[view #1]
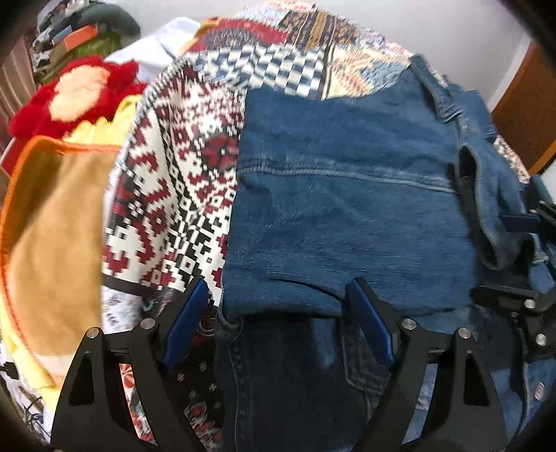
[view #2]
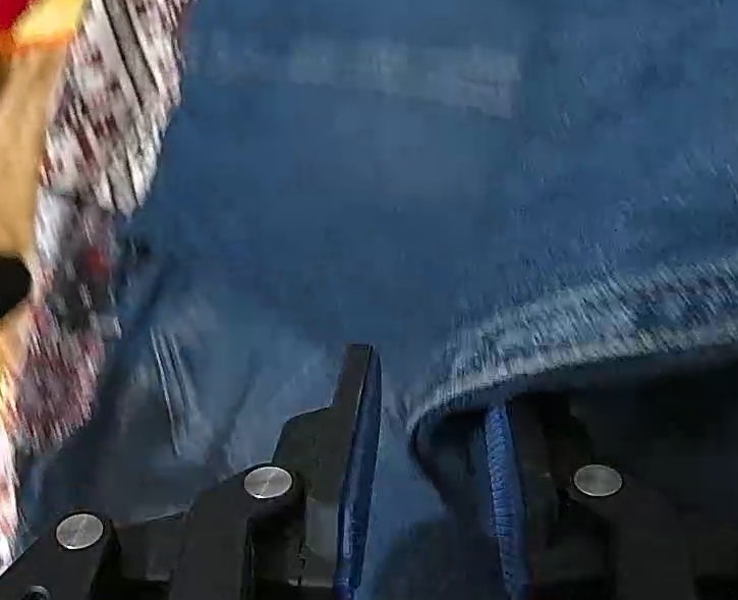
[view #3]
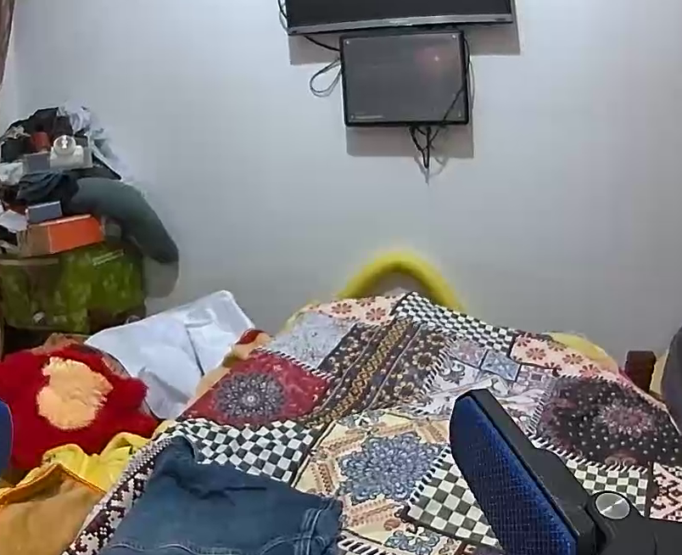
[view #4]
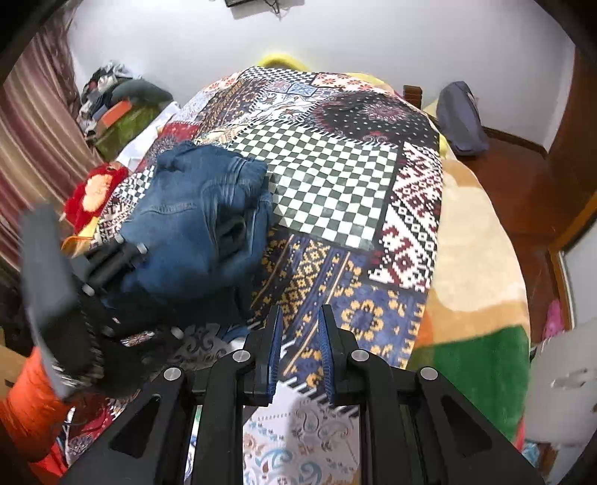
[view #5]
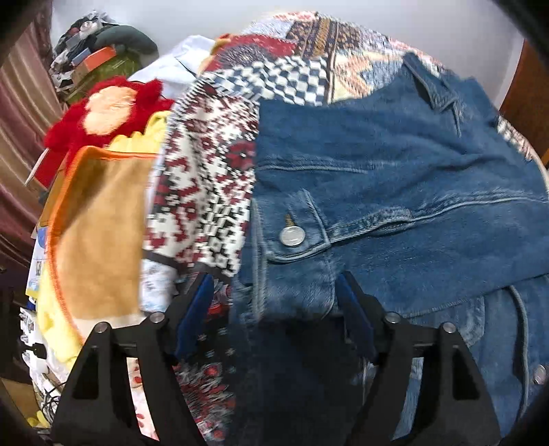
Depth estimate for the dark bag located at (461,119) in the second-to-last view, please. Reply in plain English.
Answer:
0.913 m.
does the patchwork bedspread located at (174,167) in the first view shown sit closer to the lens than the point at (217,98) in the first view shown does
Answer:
Yes.
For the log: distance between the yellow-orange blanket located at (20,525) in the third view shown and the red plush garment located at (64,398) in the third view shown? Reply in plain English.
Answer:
0.332 m
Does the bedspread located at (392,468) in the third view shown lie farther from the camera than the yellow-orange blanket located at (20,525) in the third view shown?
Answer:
Yes.
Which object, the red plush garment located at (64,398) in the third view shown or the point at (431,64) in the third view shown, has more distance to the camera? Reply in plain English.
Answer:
The point at (431,64) in the third view shown, I'd say.
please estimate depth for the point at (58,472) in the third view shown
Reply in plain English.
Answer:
Around 0.526 m.
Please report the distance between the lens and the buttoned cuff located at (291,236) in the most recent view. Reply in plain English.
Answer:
Maybe 0.151 m.
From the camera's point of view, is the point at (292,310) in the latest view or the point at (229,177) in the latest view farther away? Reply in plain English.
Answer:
Farther: the point at (229,177) in the latest view
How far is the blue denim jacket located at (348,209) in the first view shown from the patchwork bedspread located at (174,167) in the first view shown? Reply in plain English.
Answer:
Around 0.140 m, point to point.
